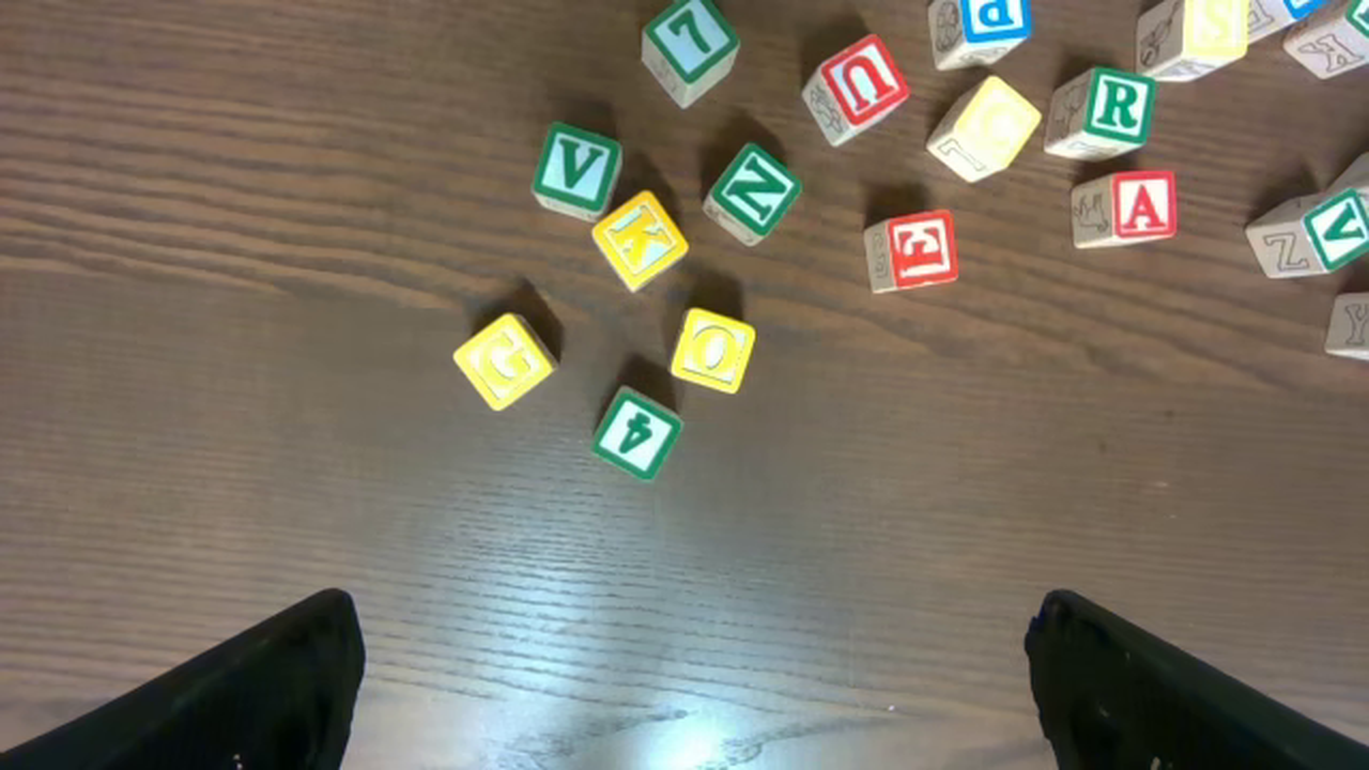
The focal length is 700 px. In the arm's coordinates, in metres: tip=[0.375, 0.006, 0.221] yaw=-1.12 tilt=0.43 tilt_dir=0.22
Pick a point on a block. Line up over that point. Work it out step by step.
Block: at (858, 86)
Spot straight below the gripper: (637, 449)
Error right in the image ≈ 0.092 m
Error up in the image ≈ 0.152 m
Image right, in the arm's axes = (cos(yaw), sin(yaw)) = (cos(-1.12), sin(-1.12)) = (0.436, -0.900)
Image up, in the arm's axes = (-sin(yaw), cos(yaw)) = (0.900, 0.436)
Move = error right × image right + error up × image up = 0.092 × (0.436, -0.900) + 0.152 × (0.900, 0.436) = (0.177, -0.017) m
Target = tip + move = (0.375, 0.006) + (0.177, -0.017) = (0.552, -0.011) m
Distance to move = √(0.177² + (-0.017)²) = 0.178 m
Lined up before the move (within 0.02 m)? 0.178 ≥ 0.02, so no
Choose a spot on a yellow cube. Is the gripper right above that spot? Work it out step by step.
Yellow cube: at (638, 238)
Spot straight below the gripper: (637, 449)
Error right in the image ≈ 0.000 m
Error up in the image ≈ 0.088 m
Image right, in the arm's axes = (cos(yaw), sin(yaw)) = (cos(-1.12), sin(-1.12)) = (0.436, -0.900)
Image up, in the arm's axes = (-sin(yaw), cos(yaw)) = (0.900, 0.436)
Move = error right × image right + error up × image up = 0.000 × (0.436, -0.900) + 0.088 × (0.900, 0.436) = (0.079, 0.038) m
Target = tip + move = (0.375, 0.006) + (0.079, 0.038) = (0.454, 0.044) m
Distance to move = √(0.079² + 0.038²) = 0.088 m
Lined up (within 0.02 m)? 0.088 ≥ 0.02, so no
